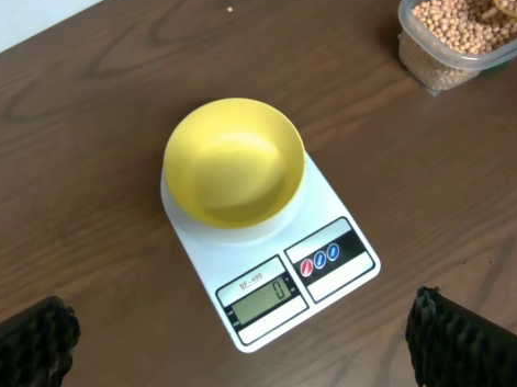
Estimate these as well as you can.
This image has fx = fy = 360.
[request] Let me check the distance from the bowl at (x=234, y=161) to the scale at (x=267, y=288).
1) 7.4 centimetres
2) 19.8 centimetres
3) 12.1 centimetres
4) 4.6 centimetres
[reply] 3
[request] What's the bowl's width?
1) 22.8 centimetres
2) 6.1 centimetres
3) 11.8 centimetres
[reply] 3
